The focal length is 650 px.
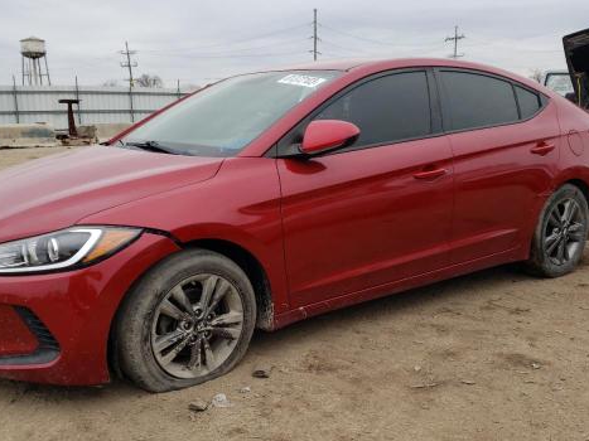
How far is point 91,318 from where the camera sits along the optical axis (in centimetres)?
266

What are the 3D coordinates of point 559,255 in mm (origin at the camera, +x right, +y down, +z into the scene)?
(1868, 246, 4643)

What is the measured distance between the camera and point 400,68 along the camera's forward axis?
12.7 feet

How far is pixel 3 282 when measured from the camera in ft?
8.50

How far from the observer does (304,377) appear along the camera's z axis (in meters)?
3.13

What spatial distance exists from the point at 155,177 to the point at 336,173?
36.6 inches

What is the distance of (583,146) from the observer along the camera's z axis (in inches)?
182

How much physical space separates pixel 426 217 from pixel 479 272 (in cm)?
136

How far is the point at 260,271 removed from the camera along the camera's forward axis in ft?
10.4

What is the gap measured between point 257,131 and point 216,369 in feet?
3.96

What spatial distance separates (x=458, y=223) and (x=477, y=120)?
0.69m

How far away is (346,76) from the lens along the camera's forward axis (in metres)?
3.63

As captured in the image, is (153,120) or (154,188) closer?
(154,188)

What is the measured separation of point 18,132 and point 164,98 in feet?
55.9

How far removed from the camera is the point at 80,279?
262 cm

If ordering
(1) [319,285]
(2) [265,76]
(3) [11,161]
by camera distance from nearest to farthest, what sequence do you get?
(1) [319,285] < (2) [265,76] < (3) [11,161]

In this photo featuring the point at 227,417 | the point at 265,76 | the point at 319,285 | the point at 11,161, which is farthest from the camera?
the point at 11,161

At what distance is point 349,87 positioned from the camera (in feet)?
11.8

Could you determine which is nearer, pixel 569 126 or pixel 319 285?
pixel 319 285

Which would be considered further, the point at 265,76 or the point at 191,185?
the point at 265,76

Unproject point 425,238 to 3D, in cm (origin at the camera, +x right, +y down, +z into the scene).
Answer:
(76, 11, 377)

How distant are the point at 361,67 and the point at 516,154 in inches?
47.9

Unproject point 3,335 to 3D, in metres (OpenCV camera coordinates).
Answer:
(-1.22, 0.48, 2.67)
